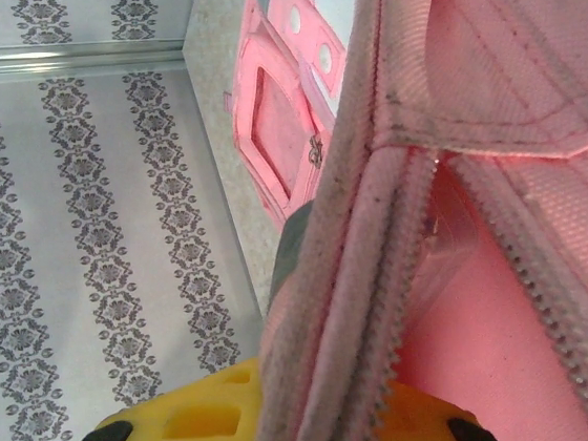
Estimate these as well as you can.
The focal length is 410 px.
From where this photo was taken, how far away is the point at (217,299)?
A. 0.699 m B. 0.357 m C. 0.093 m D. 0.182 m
A
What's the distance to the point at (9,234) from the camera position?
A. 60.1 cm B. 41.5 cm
A
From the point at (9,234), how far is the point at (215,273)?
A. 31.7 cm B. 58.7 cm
A
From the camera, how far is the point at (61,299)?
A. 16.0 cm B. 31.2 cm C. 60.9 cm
C
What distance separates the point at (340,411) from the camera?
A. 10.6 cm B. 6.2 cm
B
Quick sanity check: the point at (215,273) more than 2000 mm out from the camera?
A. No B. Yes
A
